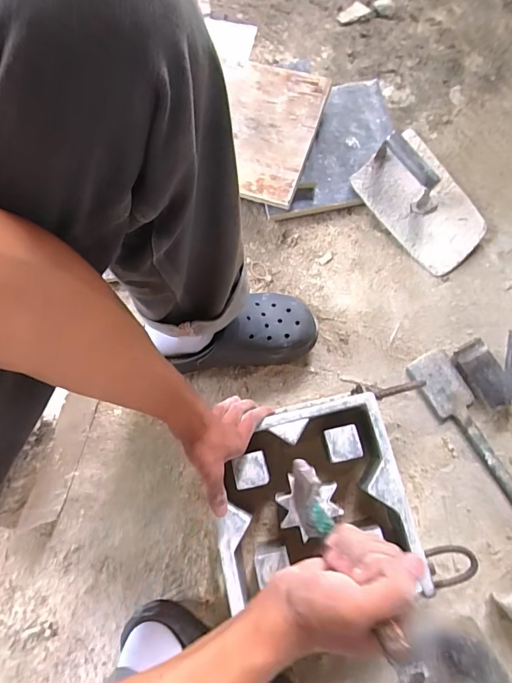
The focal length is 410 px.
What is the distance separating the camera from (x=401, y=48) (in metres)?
0.852

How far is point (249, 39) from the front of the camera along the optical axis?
849 millimetres

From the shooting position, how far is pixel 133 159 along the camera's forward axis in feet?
0.745

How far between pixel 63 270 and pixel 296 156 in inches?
21.92

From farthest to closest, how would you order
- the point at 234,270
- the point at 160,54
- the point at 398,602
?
the point at 234,270
the point at 398,602
the point at 160,54

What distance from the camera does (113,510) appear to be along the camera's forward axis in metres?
0.619

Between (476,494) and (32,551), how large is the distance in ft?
2.153

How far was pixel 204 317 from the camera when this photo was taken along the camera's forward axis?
0.494 meters

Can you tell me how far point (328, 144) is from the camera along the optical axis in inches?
29.23

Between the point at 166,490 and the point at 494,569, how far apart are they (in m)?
0.481

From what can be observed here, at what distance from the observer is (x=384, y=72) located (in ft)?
2.730

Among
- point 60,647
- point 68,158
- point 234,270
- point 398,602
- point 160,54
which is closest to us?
point 160,54

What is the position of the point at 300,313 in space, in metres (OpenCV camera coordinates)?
(0.067, -0.043, 0.625)

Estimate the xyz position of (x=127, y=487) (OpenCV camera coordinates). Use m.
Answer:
(-0.193, 0.221, 0.623)

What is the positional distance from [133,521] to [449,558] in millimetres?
462

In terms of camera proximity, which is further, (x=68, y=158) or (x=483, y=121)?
(x=483, y=121)

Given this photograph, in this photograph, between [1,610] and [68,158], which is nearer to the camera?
[68,158]

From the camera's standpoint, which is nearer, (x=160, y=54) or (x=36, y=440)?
(x=160, y=54)

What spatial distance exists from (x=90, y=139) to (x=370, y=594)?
30.6cm

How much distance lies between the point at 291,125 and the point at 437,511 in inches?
25.87

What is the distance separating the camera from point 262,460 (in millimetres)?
510

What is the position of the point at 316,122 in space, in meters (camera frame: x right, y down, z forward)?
(0.104, -0.374, 0.707)

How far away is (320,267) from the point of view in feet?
2.318
